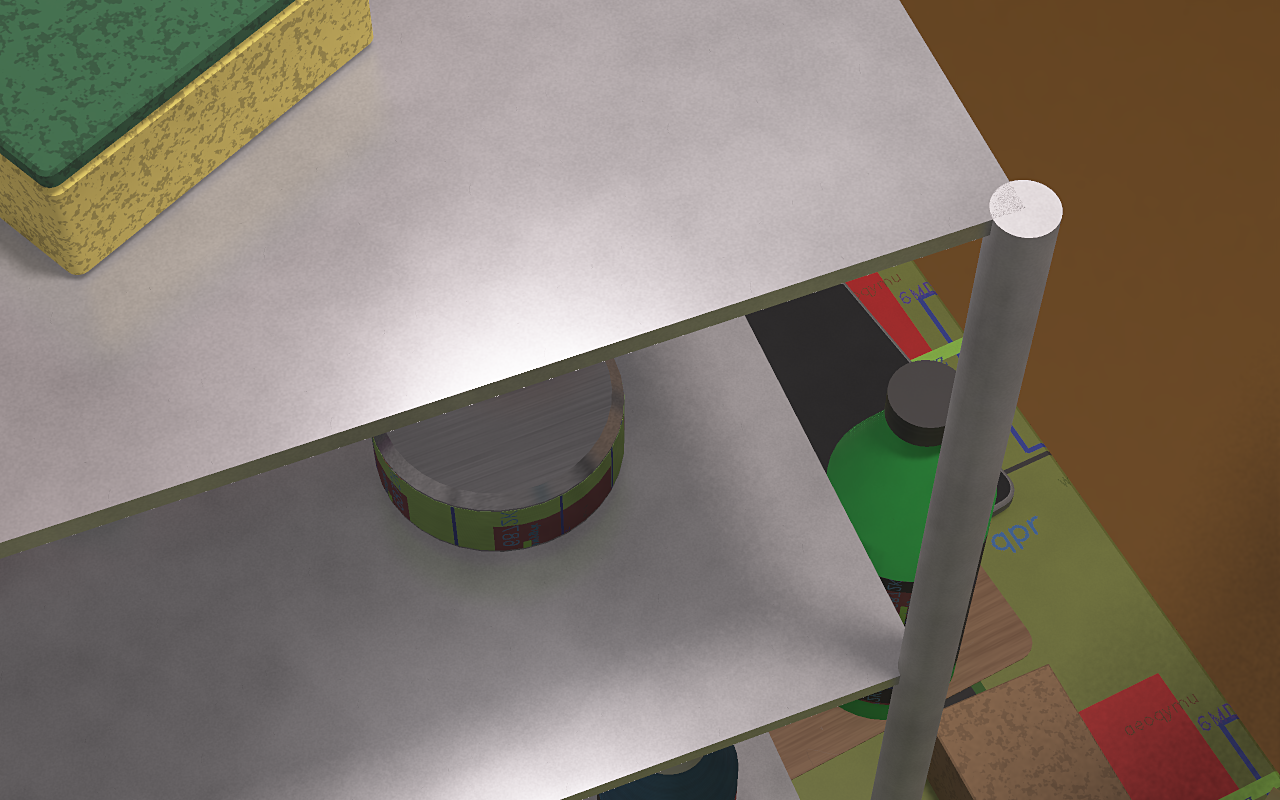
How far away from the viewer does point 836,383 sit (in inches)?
45.22

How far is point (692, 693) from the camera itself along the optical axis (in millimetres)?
794

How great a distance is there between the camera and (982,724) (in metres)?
1.016

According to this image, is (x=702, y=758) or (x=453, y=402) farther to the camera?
(x=702, y=758)

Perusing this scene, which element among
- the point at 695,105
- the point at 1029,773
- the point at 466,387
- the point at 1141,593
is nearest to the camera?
the point at 466,387

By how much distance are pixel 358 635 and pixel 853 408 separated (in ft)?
1.289

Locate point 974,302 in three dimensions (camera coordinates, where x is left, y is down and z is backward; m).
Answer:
(-0.085, -0.025, -0.625)

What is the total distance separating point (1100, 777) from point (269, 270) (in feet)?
1.748

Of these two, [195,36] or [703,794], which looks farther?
[703,794]

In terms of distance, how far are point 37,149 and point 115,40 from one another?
0.035 meters

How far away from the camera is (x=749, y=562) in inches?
32.30

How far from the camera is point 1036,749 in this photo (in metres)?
1.010

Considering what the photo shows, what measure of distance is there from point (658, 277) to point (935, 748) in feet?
1.590

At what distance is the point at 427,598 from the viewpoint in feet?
2.666

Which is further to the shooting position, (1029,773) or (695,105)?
(1029,773)

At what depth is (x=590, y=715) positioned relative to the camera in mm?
790

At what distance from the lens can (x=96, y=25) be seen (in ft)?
1.883

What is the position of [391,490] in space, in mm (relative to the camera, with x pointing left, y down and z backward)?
(83, 30, -820)

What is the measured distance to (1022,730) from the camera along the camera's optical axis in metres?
1.014

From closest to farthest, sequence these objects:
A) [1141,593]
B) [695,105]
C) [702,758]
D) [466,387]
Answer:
[466,387], [695,105], [702,758], [1141,593]

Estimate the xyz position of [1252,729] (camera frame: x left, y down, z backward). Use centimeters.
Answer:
(-48.6, 26.1, -195.6)

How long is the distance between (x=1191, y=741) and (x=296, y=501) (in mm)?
434

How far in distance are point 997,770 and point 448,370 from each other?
500mm
